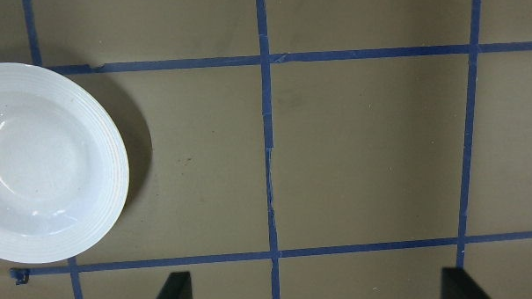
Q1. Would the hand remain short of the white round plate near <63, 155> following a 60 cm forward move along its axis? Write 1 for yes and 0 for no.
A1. 0

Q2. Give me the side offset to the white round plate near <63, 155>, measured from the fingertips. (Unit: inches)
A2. left by 10.3

